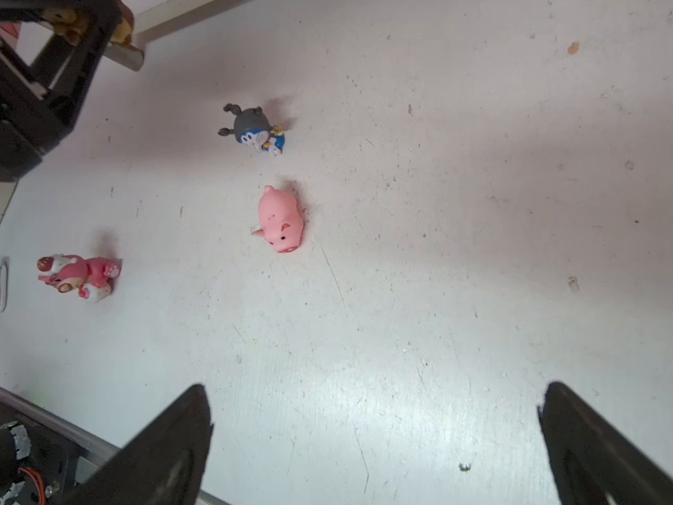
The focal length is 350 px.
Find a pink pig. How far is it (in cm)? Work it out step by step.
Pixel: (280, 217)
Edges: (259, 216), (303, 225)
Apparent span = sqrt((303 - 259)^2 + (225 - 216)^2) = 45 px
Physical span ≈ 3.5 cm
Depth = focal length * physical span / apparent span = 350 * 3.5 / 45 = 27.2 cm
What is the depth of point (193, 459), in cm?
8.6
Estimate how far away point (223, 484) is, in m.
0.29
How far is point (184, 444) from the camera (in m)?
0.08
